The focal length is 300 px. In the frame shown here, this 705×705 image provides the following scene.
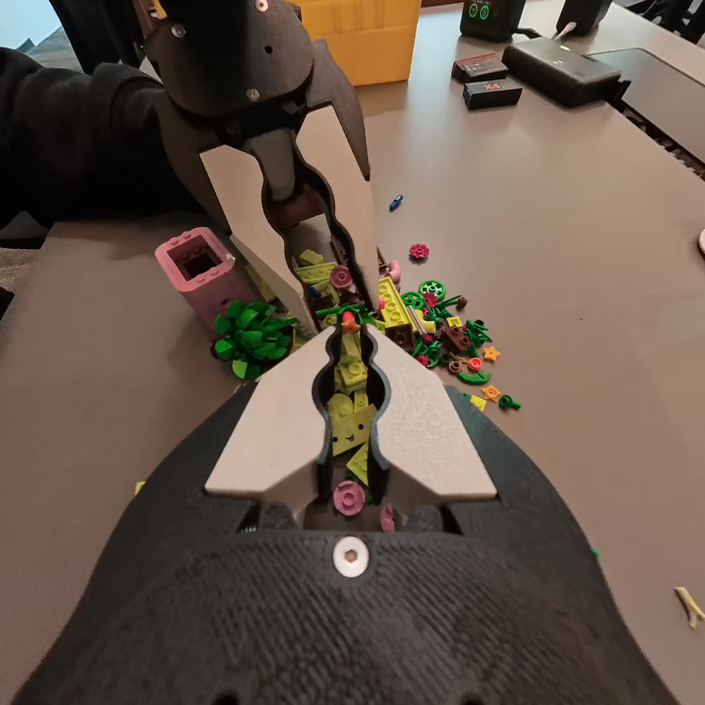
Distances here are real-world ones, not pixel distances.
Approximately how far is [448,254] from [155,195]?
257 millimetres

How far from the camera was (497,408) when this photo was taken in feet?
0.56

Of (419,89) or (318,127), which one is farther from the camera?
(419,89)

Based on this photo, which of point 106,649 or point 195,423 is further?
point 195,423

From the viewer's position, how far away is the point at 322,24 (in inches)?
12.87

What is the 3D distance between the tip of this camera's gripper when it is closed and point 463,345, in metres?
0.07

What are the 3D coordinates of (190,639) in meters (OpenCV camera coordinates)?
(-0.023, 0.040, 0.041)

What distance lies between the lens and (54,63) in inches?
102.33

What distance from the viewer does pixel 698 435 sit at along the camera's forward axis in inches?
6.14

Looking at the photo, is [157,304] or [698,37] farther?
[698,37]

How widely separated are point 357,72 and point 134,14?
4.149 feet

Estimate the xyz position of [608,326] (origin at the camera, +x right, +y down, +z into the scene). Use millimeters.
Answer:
(166, -17, 191)

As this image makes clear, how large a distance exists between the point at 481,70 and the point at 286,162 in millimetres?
353

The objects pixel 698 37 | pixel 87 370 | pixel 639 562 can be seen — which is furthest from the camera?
pixel 698 37

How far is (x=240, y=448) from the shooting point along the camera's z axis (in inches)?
2.87

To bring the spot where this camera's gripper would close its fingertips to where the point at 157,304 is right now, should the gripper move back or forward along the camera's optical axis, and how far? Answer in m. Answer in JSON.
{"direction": "forward", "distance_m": 0.070}

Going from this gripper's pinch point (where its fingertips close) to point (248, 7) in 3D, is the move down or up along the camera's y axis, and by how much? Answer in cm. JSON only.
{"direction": "up", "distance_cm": 14.6}

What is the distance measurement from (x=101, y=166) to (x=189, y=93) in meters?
0.17

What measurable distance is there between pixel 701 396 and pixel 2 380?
1.414 ft

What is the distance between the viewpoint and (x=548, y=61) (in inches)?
13.18

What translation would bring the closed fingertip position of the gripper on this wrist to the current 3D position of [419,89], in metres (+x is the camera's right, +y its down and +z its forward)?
(0.084, -0.316, 0.218)

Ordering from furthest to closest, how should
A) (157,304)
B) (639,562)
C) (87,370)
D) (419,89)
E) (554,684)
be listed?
(419,89), (157,304), (87,370), (639,562), (554,684)

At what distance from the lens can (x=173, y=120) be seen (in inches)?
5.50

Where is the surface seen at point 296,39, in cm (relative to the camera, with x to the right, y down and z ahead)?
(-2.6, -14.8, 14.0)

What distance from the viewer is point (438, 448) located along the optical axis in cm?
7.4

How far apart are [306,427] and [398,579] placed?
0.04 m

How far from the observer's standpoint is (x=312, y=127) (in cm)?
14.6
